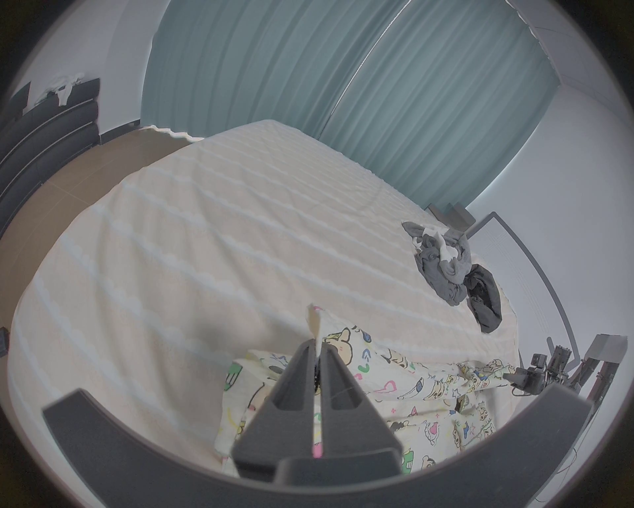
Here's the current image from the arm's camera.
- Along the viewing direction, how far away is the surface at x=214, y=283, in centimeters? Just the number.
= 18.6
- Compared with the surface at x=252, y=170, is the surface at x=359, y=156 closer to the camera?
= no
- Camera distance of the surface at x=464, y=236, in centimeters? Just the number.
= 54.2
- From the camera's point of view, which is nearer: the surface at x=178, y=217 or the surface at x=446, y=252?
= surface at x=178, y=217
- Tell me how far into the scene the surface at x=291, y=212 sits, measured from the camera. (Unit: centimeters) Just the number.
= 34.5
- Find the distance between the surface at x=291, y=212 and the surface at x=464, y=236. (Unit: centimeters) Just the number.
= 66.2
